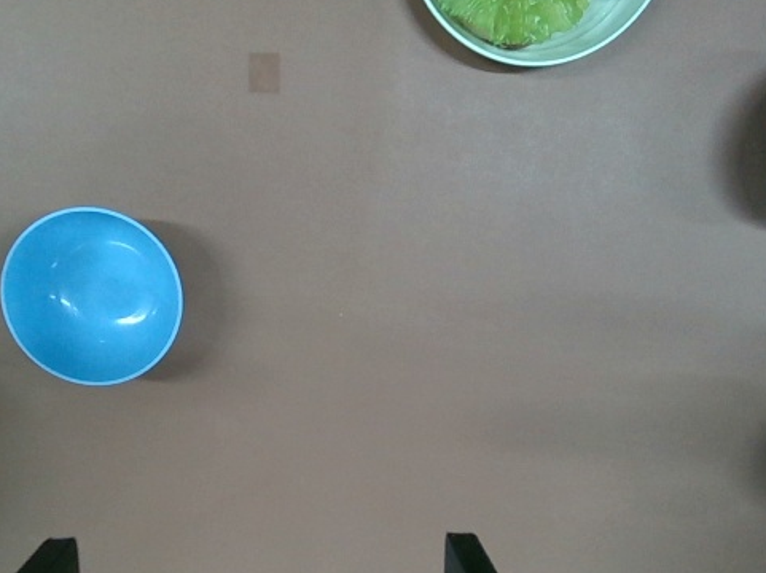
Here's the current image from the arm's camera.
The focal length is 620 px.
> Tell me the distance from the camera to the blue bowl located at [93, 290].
Maybe 50.2 cm.
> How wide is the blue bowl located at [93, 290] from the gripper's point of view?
Probably around 13.4 cm.
